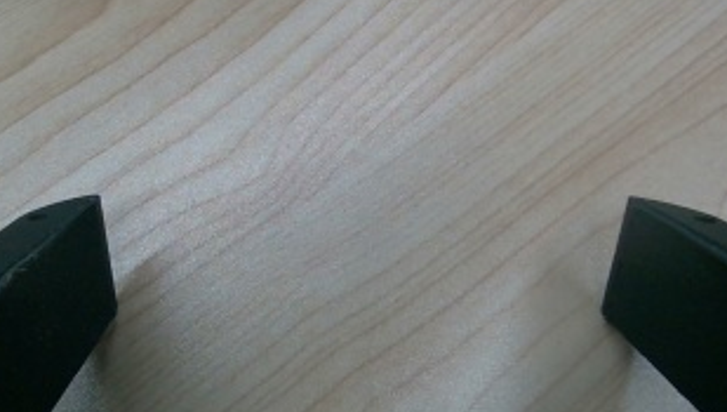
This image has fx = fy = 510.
How far away does the spot at x=187, y=147 sit from the point where this was shot?
Answer:
11.1 cm
Estimate the camera's range to the spot at x=443, y=241.
Answer:
10.8 cm
Give an estimate of the distance between the spot at x=443, y=241 and the spot at x=149, y=175.
Answer:
6.4 cm
